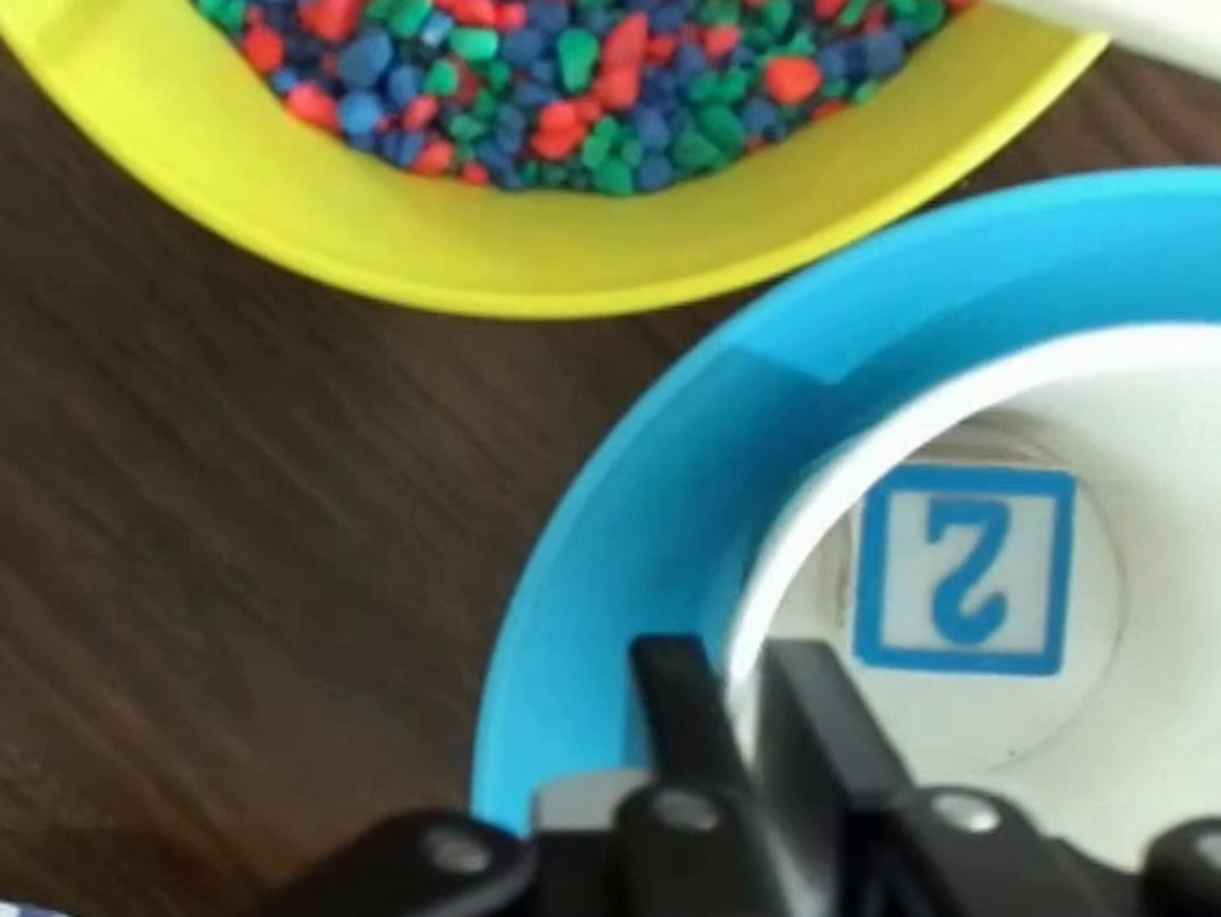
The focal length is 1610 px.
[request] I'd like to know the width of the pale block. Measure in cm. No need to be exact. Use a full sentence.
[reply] The breadth of the pale block is about 3 centimeters.
